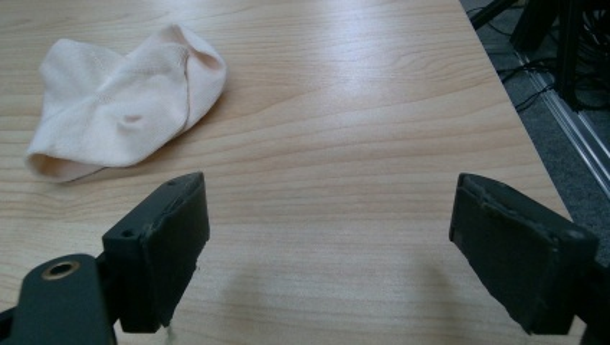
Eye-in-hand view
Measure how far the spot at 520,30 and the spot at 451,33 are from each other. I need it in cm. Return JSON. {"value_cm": 139.4}
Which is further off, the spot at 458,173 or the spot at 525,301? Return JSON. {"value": "spot at 458,173"}
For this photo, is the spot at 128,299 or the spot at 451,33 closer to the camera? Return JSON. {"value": "spot at 128,299"}
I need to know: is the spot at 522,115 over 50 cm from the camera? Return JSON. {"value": true}
